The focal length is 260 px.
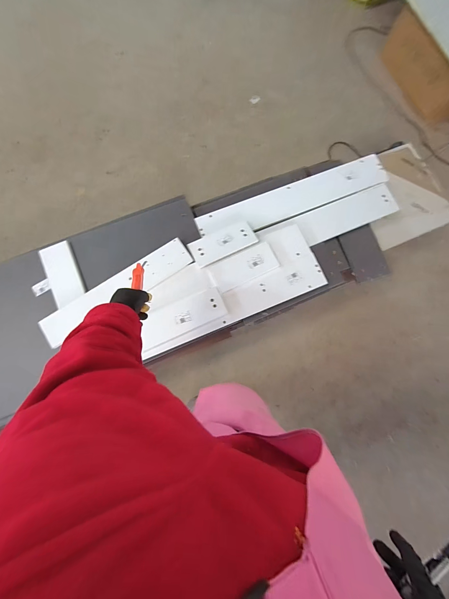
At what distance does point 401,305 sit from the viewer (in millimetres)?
1312

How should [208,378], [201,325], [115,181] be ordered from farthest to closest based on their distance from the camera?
[115,181]
[208,378]
[201,325]

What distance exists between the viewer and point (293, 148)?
1.573 meters

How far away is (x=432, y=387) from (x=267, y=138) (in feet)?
5.242

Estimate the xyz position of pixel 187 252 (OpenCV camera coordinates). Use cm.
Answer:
(-13.5, -16.8, 92.2)

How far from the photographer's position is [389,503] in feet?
4.118

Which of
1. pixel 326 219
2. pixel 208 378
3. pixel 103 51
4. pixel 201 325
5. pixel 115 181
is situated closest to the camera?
pixel 201 325

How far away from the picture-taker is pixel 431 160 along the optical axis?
1576 millimetres

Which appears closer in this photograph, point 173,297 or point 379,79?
point 173,297

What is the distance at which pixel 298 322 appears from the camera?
1274mm

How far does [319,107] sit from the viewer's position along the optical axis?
1.651 m

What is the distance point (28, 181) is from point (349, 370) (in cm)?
196.4

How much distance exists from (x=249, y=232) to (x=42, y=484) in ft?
2.991

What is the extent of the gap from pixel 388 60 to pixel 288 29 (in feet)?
2.240

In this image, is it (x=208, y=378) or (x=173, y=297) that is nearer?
(x=173, y=297)

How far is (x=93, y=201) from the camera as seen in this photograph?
1404mm

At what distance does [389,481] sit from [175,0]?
3090mm

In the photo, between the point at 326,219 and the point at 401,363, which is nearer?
the point at 326,219

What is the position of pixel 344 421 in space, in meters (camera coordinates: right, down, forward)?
(0.565, 0.578, 1.273)

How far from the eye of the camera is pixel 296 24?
172.5 centimetres

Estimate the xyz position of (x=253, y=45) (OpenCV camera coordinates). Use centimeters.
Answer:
(18.7, -165.9, 167.3)

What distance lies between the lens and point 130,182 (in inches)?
56.79

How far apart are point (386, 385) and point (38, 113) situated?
8.023ft
